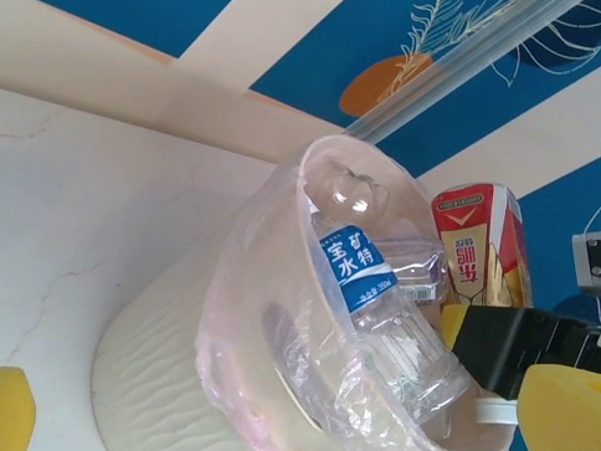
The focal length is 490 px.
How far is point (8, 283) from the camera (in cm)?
45.2
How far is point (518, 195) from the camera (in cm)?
71.1
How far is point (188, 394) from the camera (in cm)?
34.1
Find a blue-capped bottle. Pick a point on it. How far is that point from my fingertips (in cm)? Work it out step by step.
Where the fingertips would meet: pixel (276, 391), depth ≈ 9.4 cm
Blue-capped bottle: pixel (406, 355), depth ≈ 29.6 cm
Forward = object depth − fingertip depth = 29.6 − 9.4 = 20.2 cm
Right of the fingertips ≈ 8.3 cm
Down from the fingertips ≈ 5.4 cm
Distance = √(forward² + right² + down²) = √(20.2² + 8.3² + 5.4²) = 22.5 cm
